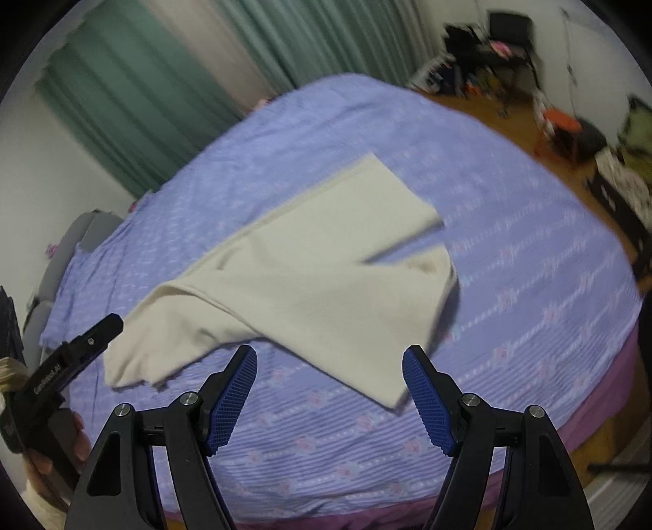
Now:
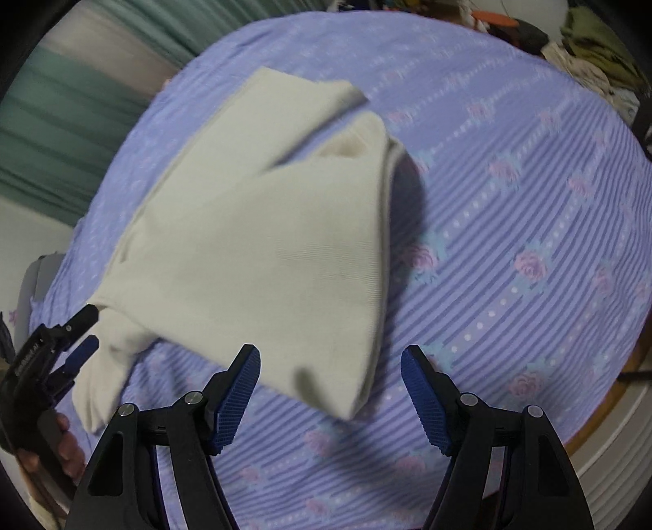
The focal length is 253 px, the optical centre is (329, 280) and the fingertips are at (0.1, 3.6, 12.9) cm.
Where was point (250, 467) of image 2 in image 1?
[305, 437]
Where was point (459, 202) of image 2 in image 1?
[475, 312]
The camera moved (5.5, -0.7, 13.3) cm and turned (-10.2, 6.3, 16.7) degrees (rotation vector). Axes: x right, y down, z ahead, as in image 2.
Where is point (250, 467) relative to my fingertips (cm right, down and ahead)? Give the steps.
In image 1: (305, 437)
Lens distortion: too large to triangulate
Estimated depth ~ 15.4 cm
Right of the camera ~ -6.4 cm
Down from the camera ~ 14.9 cm
From the fingertips = (right, down, depth) - fingertips = (-6.4, 14.9, 15.4) - (0.1, 3.6, 12.9) = (-6.5, 11.3, 2.5) cm
Between the fingers? no
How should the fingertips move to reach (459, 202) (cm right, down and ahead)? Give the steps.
In image 1: (475, 312)
Lens distortion: too large to triangulate
Estimated depth ~ 13.4 cm
Right of the camera ~ 7.9 cm
Down from the camera ~ -4.7 cm
From the fingertips = (right, down, depth) - fingertips = (7.9, -4.7, 13.4) - (0.1, 3.6, 12.9) = (7.8, -8.3, 0.5) cm
Between the fingers? no
